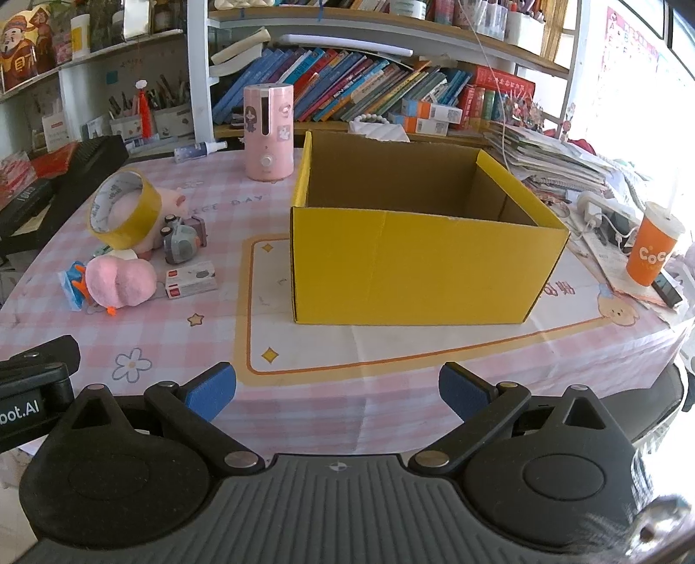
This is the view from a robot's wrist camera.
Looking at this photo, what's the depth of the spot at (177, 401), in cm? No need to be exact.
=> 8cm
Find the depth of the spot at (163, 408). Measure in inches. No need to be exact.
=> 3in
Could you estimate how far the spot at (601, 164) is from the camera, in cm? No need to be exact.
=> 50cm
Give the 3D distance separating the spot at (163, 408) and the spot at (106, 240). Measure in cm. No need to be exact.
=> 31cm
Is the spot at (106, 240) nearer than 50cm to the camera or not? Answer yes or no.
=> yes
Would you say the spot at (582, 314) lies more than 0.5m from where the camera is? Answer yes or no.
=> no
